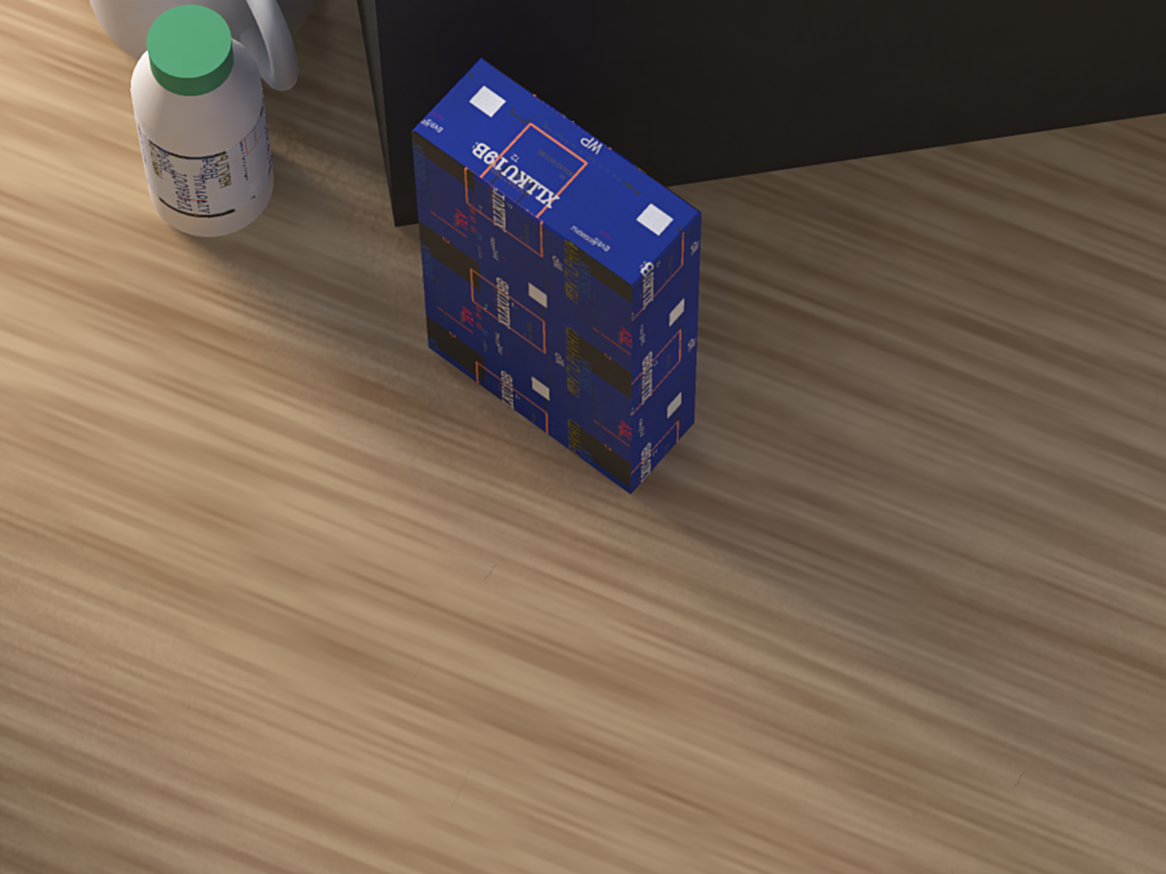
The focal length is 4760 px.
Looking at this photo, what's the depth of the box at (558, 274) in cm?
About 160 centimeters.
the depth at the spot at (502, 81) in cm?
About 160 centimeters.
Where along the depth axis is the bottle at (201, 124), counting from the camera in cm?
About 169 centimeters.
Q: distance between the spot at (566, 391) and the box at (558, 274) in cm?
About 9 centimeters.
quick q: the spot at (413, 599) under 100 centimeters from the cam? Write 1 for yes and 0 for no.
0
